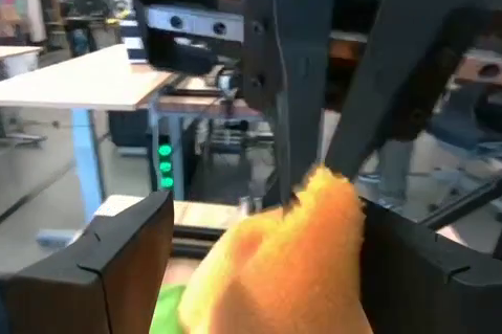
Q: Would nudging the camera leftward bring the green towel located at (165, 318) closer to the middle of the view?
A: Yes.
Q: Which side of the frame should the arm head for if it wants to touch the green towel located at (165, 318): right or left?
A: Left.
